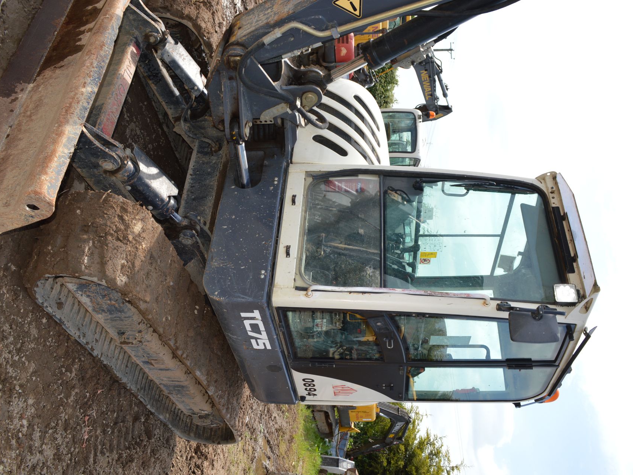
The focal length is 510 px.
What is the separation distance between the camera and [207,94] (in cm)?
334

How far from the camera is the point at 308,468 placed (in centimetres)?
893

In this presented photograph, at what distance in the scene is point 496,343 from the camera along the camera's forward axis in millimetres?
3079

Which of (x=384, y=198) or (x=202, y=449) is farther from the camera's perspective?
(x=202, y=449)

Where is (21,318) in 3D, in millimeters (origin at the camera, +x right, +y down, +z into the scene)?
(-1587, 436, 2685)

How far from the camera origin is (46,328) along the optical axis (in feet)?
9.38

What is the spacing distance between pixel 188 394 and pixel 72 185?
5.43 feet

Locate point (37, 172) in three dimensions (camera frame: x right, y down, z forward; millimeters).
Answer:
(-1268, -294, 2270)

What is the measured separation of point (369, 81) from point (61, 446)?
422cm

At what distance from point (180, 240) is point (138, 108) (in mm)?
1085

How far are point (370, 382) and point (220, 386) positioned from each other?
108cm

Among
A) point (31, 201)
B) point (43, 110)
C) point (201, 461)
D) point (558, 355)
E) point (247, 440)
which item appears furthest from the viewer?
point (247, 440)

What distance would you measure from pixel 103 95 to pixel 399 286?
2.04 m

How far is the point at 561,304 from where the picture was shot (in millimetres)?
2900

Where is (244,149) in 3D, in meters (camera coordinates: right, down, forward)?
(-0.46, -0.56, 3.22)

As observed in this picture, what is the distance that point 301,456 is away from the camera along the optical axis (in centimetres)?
845

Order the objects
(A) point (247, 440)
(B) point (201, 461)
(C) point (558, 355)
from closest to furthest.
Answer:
(C) point (558, 355), (B) point (201, 461), (A) point (247, 440)

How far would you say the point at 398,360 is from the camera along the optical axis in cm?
320

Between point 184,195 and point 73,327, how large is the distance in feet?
3.69

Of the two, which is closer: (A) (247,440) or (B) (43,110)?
(B) (43,110)

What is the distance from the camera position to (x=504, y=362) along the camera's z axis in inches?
124

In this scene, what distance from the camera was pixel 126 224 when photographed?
2724mm
